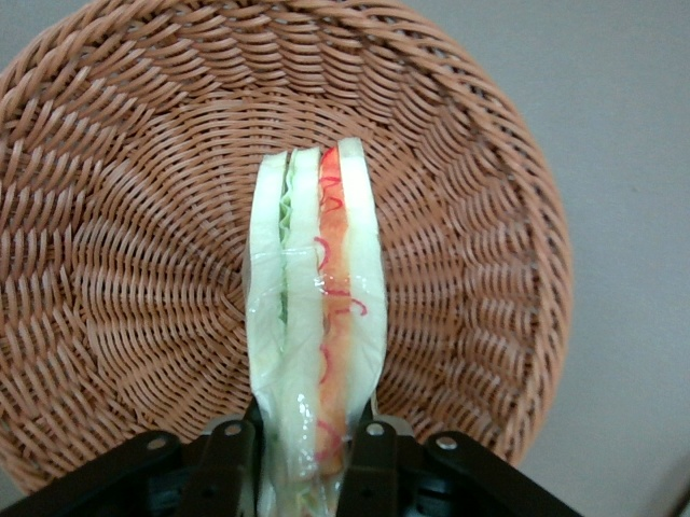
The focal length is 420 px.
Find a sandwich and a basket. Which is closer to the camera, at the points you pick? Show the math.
Sandwich: pixel (318, 322), depth ≈ 13.8 cm
Basket: pixel (118, 269), depth ≈ 23.0 cm
Comparison: 13.8 < 23.0
Answer: sandwich
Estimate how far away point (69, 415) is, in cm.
22.5
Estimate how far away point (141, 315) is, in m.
0.235
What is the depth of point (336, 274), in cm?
14.4
